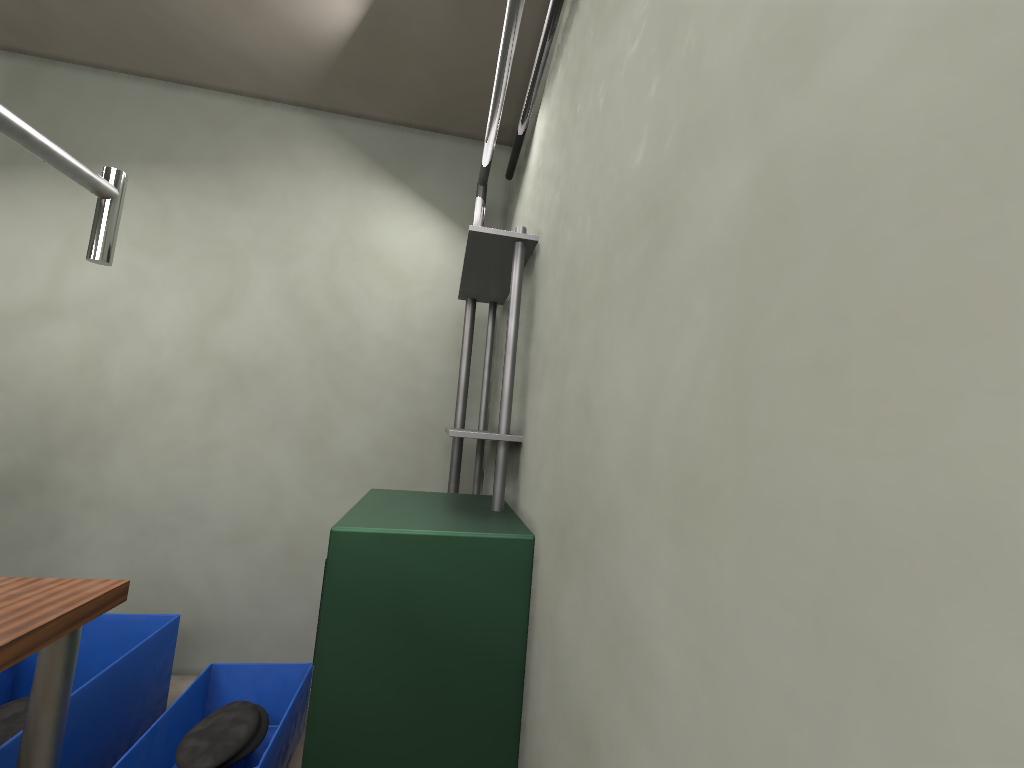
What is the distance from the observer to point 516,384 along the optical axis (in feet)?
4.68

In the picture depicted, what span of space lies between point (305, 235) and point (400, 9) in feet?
3.26

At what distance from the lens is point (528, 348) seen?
50.44 inches

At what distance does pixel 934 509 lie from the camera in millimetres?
210

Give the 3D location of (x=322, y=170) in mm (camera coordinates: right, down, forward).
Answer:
(-916, -1032, 2081)

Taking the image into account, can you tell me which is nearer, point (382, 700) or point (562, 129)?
point (382, 700)

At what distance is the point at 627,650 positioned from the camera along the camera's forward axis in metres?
0.50

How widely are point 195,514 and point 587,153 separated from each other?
2.09 m

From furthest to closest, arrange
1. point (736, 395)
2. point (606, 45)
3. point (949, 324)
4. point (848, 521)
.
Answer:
point (606, 45) > point (736, 395) > point (848, 521) > point (949, 324)

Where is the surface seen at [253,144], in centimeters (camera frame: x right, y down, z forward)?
(-122.3, -113.3, 203.7)

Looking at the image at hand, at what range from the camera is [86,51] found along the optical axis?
1.86m

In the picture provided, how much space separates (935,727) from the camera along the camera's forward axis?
201mm

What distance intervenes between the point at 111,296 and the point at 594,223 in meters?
2.20

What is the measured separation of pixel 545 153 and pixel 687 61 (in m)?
0.90

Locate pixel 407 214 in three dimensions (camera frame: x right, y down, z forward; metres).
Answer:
(-0.517, -0.839, 2.132)

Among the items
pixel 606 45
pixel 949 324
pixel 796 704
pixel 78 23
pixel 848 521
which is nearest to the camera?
pixel 949 324

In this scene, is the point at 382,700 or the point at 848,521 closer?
the point at 848,521

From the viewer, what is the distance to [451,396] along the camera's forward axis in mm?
2089

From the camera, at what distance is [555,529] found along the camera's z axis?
0.83m

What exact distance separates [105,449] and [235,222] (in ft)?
3.71

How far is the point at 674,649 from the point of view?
40.9 cm

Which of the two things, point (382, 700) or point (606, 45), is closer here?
point (606, 45)

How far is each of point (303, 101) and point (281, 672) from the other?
8.031ft
